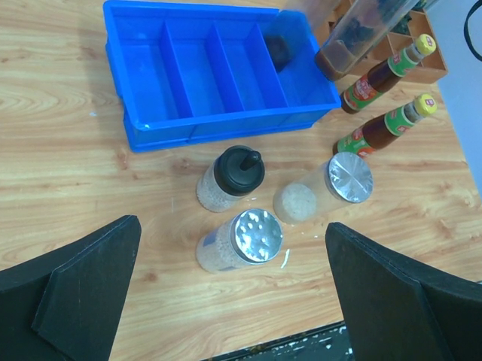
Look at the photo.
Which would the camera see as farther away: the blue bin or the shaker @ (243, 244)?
the blue bin
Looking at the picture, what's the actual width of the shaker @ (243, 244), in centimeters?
5.1cm
